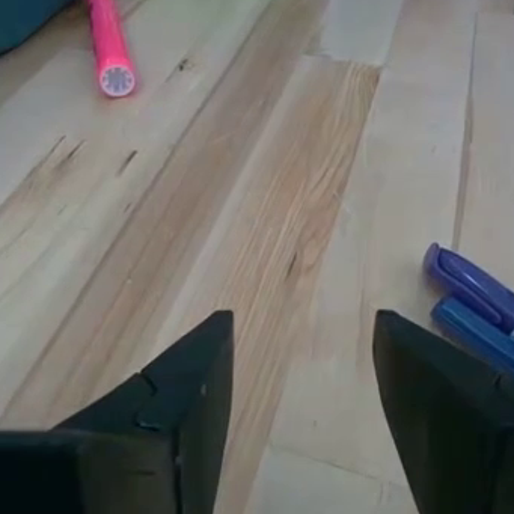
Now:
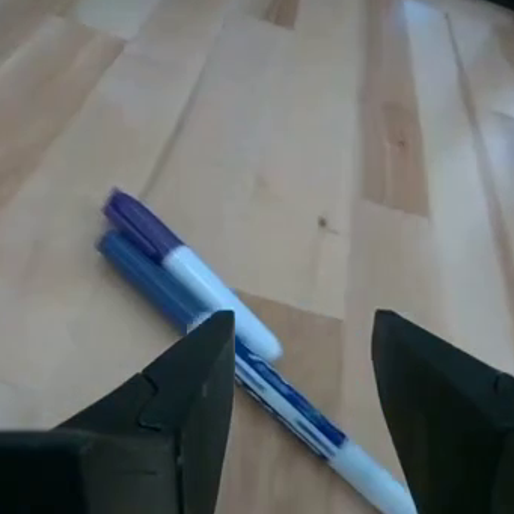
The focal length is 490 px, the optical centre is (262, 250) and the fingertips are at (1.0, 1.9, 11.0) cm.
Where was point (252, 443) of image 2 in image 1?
out of view
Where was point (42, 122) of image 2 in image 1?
[326, 176]
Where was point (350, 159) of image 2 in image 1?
out of view
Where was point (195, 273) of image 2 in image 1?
out of view
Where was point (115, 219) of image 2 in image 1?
[447, 282]
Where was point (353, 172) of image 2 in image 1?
out of view
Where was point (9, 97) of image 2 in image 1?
[287, 152]
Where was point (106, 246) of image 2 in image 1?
[440, 314]
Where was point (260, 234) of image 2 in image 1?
out of view
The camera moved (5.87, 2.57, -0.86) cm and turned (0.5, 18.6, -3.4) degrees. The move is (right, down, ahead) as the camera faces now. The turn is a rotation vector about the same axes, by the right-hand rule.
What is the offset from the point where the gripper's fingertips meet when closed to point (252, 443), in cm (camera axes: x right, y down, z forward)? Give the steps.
Same point in image 1: out of view, so can't triangulate
Depth by eye ≈ 15.1 cm
Right of the camera = (x − centre x) × depth ÷ focal length = (252 − 262) × 15.1 ÷ 490 = -0.3 cm
Down from the camera = (y − centre y) × depth ÷ focal length = (443 − 250) × 15.1 ÷ 490 = 5.9 cm
Offset = (right, down, depth) − fingertips = (-0.3, 5.9, 15.1) − (1.0, 1.9, 11.0) = (-1.3, 4.0, 4.1) cm
Would the fingertips close on that exact spot? no
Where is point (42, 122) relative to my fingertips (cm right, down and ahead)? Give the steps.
Same point in image 1: (326, 176)
Lens distortion: small
Corrected for the turn = (326, 176) rotated by (-0.5, -18.6, 3.4) degrees = (170, 179)
Shift in x = 170 − 42 = 128 px
Pixels from centre = 170 − 262 = -92 px
Depth = (focal length × move right − pixels from centre × move ahead) ÷ shift = (490 × 5.87 − (-92) × (-0.86)) ÷ 128 = (2876.3 − 79.12) ÷ 128 = 2797.18 ÷ 128 = 21.9 cm
Right of the camera = (x − centre x) × depth ÷ focal length = (42 − 262) × 21.9 ÷ 490 = -9.8 cm
Down from the camera = (y − centre y) × depth ÷ focal length = (122 − 250) × 21.9 ÷ 490 = -5.7 cm
Offset = (right, down, depth) − fingertips = (-9.8, -5.7, 21.9) − (1.0, 1.9, 11.0) = (-10.8, -7.6, 10.9) cm
Would the fingertips close on that exact spot? no
